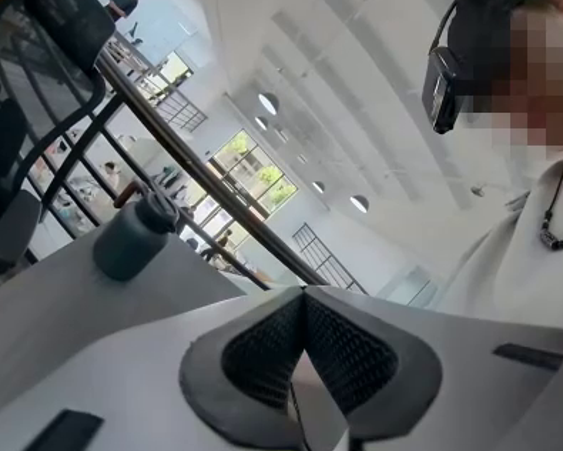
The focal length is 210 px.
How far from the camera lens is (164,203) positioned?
46.2cm

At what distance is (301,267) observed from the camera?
3.591 feet

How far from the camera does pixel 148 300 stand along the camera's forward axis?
0.508 meters

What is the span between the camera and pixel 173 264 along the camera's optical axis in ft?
2.296

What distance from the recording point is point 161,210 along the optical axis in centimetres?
43.8

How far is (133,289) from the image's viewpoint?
0.489 meters

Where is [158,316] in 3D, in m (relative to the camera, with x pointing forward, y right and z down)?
(0.500, -0.300, 0.230)

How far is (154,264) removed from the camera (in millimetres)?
620

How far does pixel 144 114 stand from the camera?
0.735 meters

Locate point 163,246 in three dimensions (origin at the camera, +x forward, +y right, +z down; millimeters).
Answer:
(486, -275, 55)

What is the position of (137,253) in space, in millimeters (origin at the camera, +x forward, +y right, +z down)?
(432, -308, 69)

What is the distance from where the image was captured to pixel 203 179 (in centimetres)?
86.4
